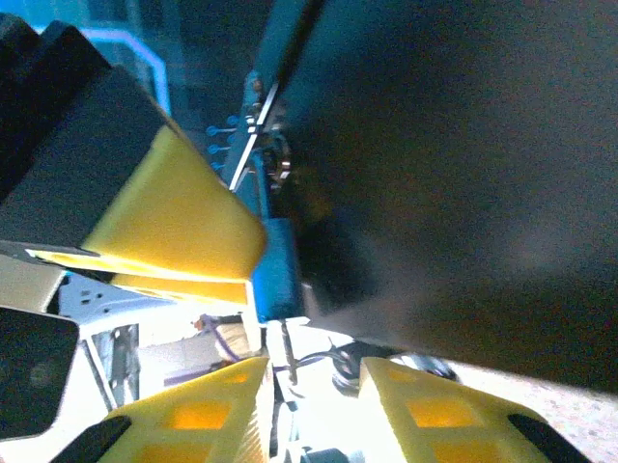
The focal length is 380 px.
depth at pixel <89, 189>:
88 mm
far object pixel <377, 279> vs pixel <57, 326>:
pixel <57, 326>
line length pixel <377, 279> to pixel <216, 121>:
695 mm
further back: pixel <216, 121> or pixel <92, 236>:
pixel <216, 121>
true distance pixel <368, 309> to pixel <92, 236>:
63 mm
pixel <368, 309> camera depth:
82 mm
